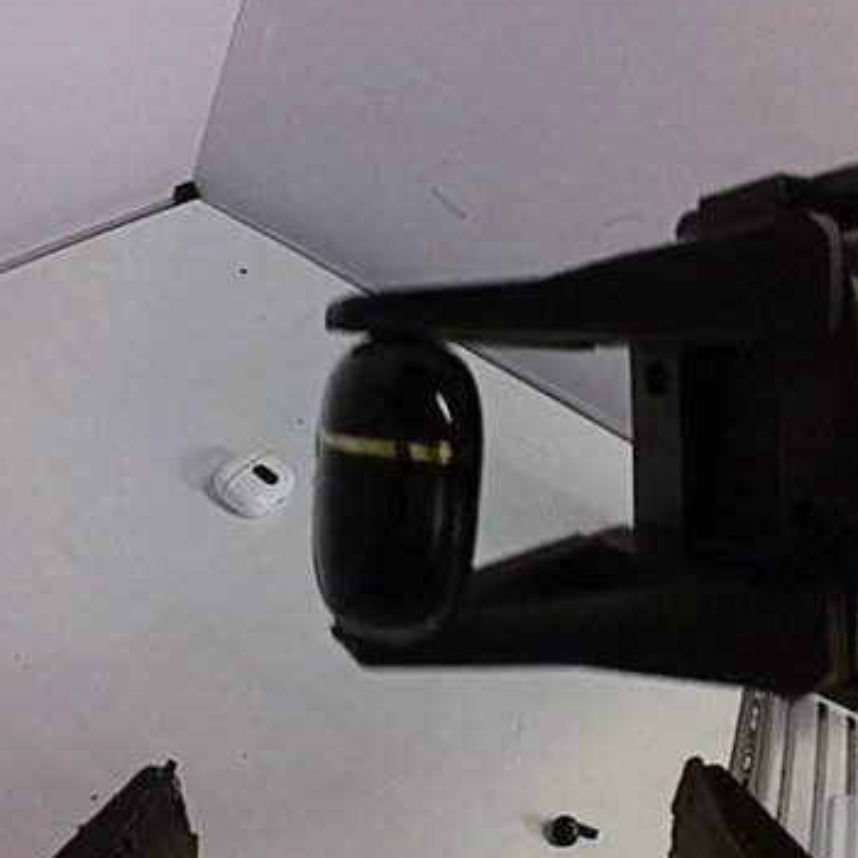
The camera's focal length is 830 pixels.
Teleop check: in the wrist view, should I jog up or down to line up with the black charging case at (394,492), and how far?
1. 3 centimeters down
2. 3 centimeters up
2. 3 centimeters up
Please report the distance between the lens and the black charging case at (394,492).
1. 7 centimeters
2. 11 centimeters
2. 11 centimeters
